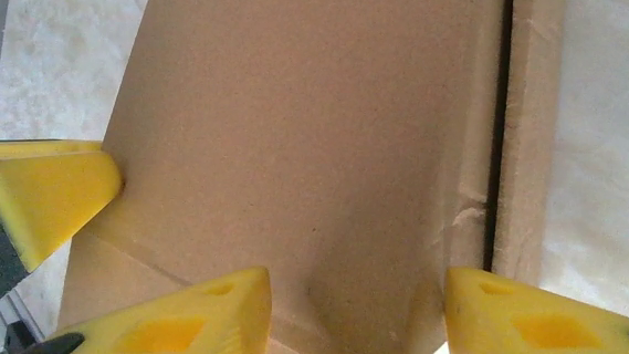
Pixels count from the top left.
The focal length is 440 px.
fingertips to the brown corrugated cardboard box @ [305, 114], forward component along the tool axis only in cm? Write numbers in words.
Three centimetres.
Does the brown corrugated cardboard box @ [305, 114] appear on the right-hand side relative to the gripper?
No.
